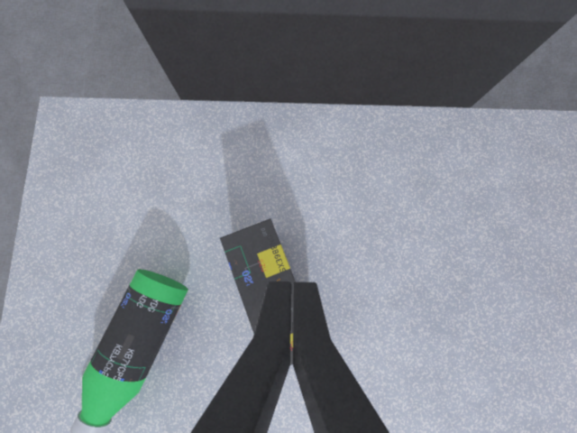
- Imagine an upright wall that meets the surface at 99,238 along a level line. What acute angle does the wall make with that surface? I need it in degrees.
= 90
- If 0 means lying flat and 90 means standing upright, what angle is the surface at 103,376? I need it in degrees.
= 2
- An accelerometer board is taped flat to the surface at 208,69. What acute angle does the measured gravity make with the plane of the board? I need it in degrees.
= 0
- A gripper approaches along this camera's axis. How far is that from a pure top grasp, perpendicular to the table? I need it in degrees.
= 10
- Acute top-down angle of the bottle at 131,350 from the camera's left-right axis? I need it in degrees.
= 67
